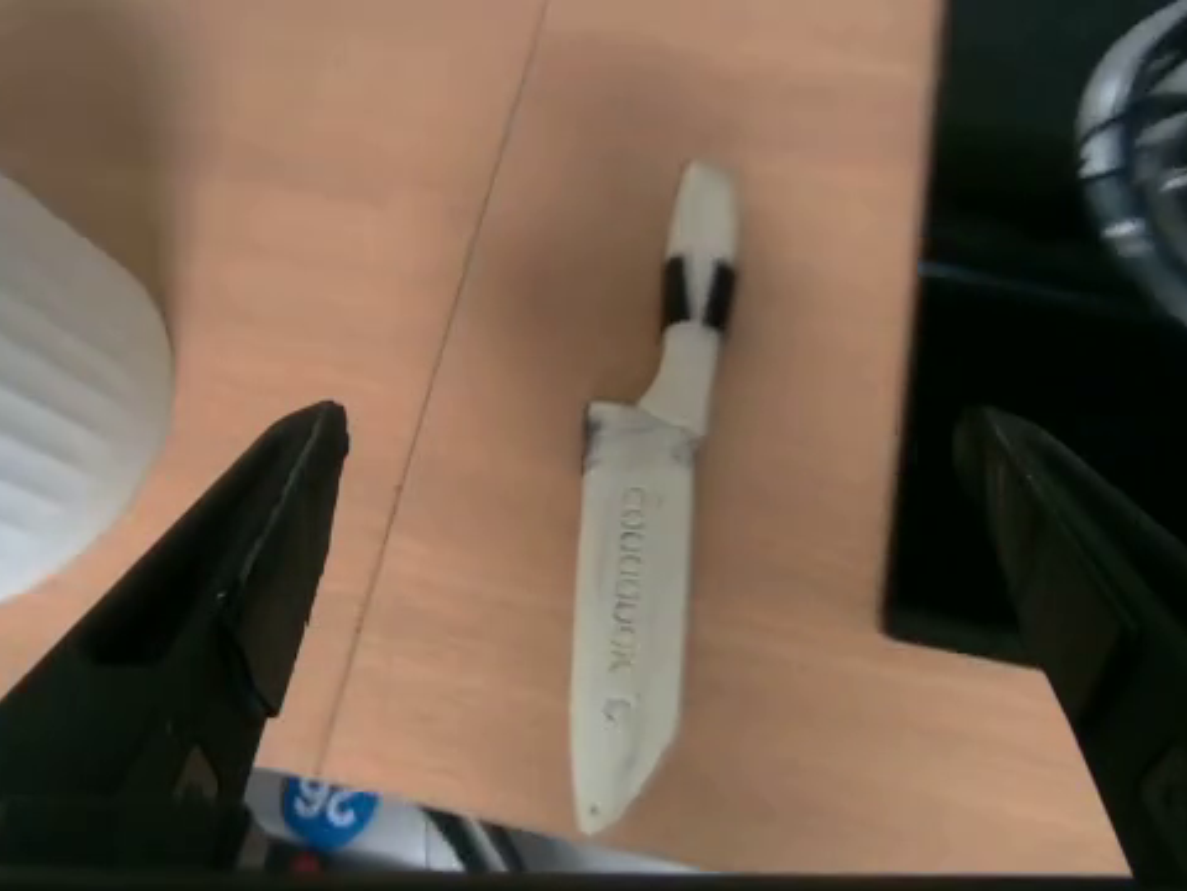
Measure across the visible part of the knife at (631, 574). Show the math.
Real size ≈ 27.2 cm
Endpoints: (599, 829), (683, 173)
Size in pixels = sqrt((683 - 599)^2 + (829 - 173)^2) = 661 px
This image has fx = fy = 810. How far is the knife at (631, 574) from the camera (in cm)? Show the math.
Distance = focal length * real size / size in pixels = 810 * 27.2 / 661 = 33.3 cm
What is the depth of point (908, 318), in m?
0.36
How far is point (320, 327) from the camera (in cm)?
35.4
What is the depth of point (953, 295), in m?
0.36
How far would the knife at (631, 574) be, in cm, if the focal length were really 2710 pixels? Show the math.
Distance = focal length * real size / size in pixels = 2710 * 27.2 / 661 = 111.5 cm
